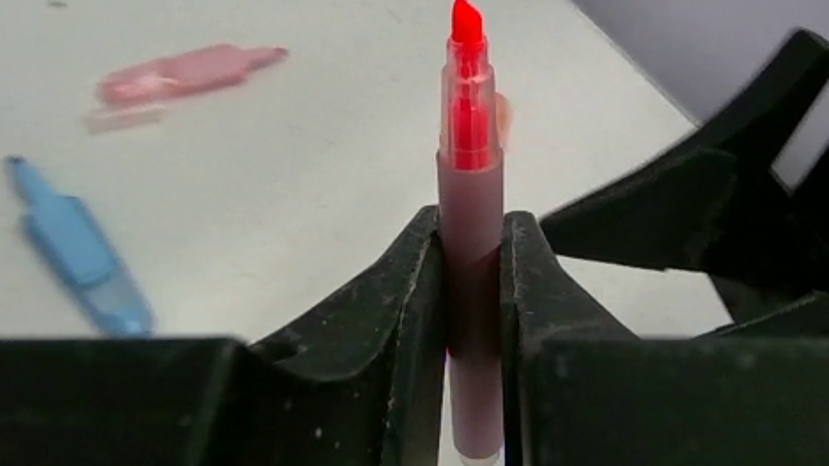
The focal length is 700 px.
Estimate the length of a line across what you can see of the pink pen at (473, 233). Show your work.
Actual size ~ 1.1 cm
Endpoints: (440, 233), (500, 233)
Apparent size = 500 - 440 = 60 px
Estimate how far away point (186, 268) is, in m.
0.368
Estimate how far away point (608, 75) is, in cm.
65.1
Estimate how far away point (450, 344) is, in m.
0.136
